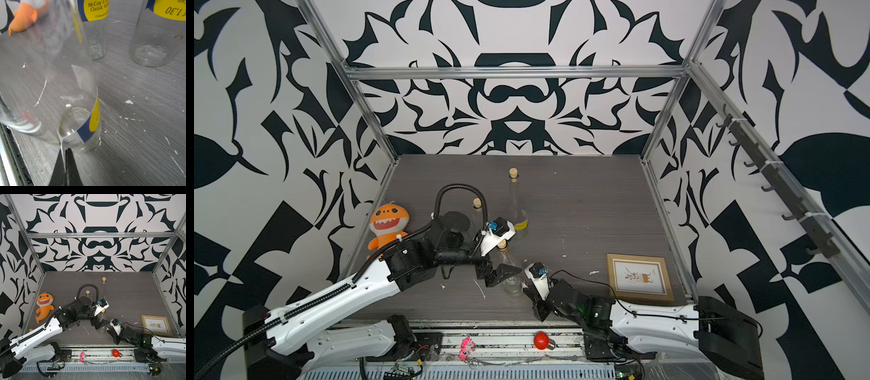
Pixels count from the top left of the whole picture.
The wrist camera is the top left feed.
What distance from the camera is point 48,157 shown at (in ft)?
0.492

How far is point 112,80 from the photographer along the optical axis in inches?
8.45

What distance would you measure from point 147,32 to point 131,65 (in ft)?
0.220

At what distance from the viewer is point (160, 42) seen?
171mm

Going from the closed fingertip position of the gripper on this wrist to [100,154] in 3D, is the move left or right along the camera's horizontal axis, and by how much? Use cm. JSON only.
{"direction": "right", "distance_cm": 3.3}

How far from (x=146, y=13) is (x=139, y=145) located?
16.0cm

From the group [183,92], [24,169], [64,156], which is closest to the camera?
[64,156]

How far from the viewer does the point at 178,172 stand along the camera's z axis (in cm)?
14.7

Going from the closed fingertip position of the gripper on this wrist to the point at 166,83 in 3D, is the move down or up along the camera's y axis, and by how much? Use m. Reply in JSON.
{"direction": "up", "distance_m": 0.065}

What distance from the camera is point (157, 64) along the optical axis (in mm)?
213

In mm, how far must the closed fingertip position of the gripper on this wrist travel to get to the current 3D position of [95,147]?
74

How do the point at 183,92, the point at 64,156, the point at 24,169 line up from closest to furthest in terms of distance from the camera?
the point at 64,156
the point at 24,169
the point at 183,92

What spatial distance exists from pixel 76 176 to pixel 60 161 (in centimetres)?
1.6

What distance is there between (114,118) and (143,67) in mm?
111

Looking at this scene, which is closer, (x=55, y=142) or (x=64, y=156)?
(x=64, y=156)

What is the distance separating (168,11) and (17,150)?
28.0 centimetres

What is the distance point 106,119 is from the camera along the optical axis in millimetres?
178

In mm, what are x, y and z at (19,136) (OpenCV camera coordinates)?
(-136, 76, 166)

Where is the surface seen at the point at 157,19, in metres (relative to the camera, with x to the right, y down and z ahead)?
(0.075, -0.083, 0.151)

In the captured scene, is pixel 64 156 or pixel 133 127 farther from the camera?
pixel 133 127

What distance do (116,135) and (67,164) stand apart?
10.9cm

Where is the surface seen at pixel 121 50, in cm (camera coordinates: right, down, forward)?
(5.7, -8.6, 25.2)

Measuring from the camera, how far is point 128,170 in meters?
0.145

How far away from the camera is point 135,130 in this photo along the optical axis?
0.170 metres

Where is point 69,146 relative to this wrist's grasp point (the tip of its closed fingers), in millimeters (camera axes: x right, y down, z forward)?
(0, -2, 8)

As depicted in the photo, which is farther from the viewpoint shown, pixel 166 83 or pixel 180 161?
pixel 166 83

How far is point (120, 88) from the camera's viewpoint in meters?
0.205
